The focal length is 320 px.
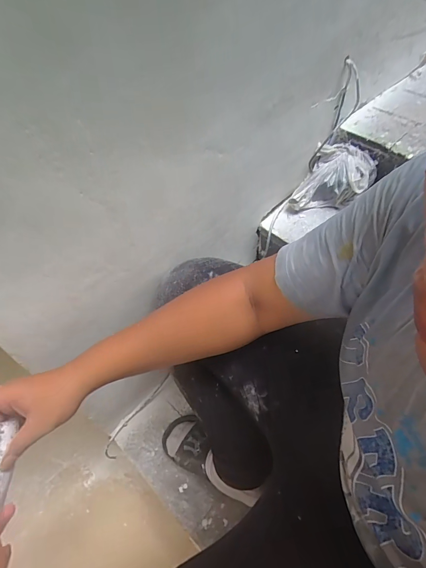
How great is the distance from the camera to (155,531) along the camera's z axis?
82.5 cm

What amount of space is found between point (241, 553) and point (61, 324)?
364 mm

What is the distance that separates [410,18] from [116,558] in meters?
1.477

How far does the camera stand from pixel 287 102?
0.596 m

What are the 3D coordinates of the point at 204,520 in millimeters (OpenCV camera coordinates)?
(-19, 511, 689)

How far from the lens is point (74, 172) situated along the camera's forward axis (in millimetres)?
361

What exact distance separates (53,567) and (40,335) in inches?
28.15

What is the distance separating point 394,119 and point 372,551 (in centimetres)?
92.5

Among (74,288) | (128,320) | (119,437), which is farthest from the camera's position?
(119,437)

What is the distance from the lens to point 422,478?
0.237 metres

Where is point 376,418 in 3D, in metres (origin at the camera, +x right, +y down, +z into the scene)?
(0.155, 0.127, 0.301)

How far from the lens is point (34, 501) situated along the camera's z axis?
0.855 metres

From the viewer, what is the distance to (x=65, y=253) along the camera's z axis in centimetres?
40.2

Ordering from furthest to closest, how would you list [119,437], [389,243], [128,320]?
[119,437] → [128,320] → [389,243]

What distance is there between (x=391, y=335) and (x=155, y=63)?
0.347 meters

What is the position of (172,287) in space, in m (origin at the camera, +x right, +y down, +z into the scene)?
(-0.066, 0.006, 0.521)

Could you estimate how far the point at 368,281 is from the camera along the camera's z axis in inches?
12.03

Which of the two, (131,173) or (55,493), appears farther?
(55,493)

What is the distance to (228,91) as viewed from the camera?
458mm

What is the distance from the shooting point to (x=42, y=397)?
0.373 meters

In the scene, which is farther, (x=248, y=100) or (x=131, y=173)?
(x=248, y=100)

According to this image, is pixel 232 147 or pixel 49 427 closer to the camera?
pixel 49 427

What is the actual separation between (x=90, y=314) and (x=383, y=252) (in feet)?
1.351
